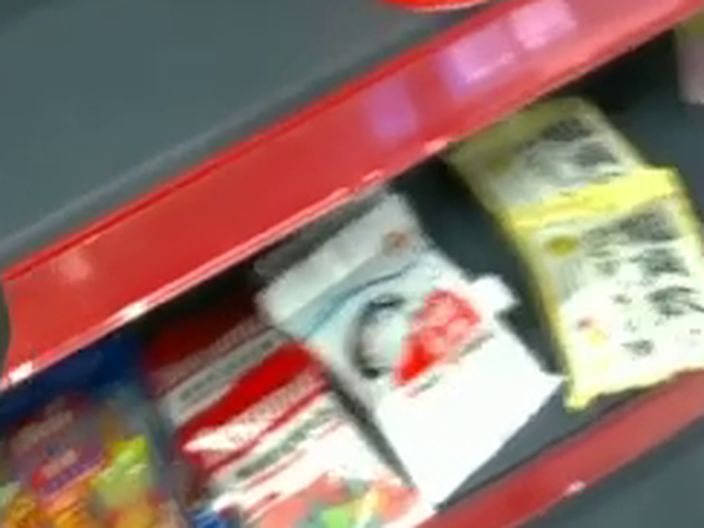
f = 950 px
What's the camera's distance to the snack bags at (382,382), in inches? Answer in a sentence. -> The camera is separated from the snack bags at (382,382) by 28.6 inches.
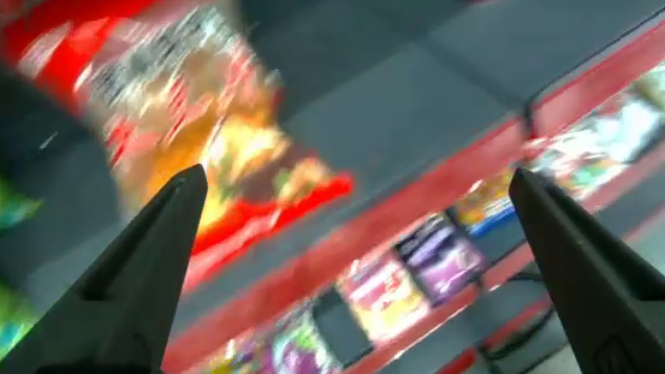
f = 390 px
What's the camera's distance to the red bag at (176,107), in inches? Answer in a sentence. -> The camera is separated from the red bag at (176,107) by 12.3 inches.
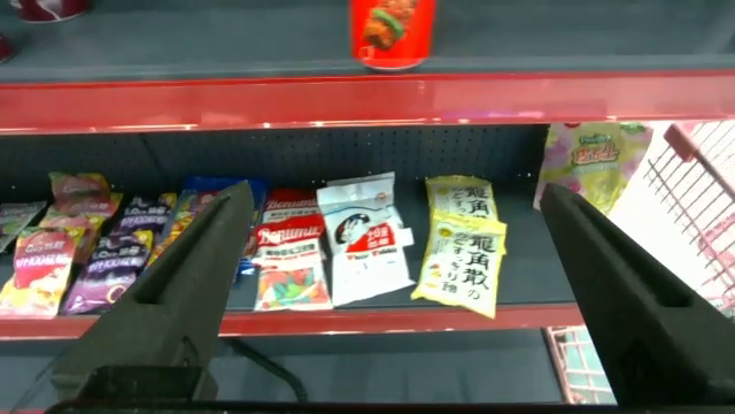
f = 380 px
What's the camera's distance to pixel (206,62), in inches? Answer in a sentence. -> The camera is separated from pixel (206,62) by 12.5 inches.
